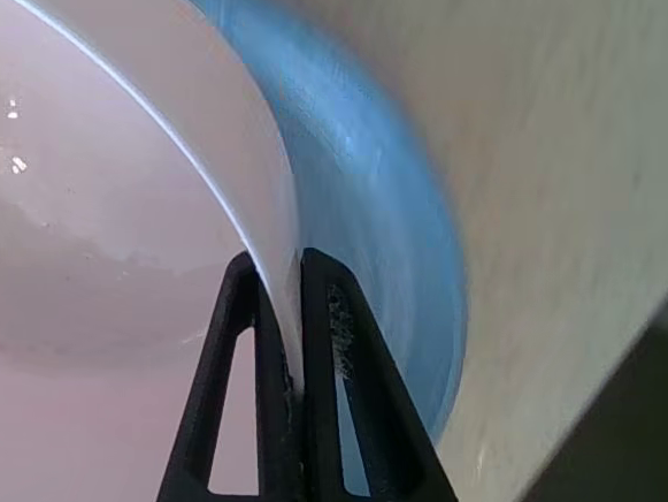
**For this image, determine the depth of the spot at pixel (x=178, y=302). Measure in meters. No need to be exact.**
0.19 meters

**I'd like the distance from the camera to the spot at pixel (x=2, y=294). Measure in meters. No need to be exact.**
0.19 meters

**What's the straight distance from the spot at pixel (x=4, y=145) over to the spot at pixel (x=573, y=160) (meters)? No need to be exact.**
0.15 meters

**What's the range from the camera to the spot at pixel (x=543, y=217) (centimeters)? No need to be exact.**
23 centimeters

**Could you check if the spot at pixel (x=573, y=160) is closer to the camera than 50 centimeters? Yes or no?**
yes

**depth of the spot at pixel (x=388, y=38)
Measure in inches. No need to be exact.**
8 inches

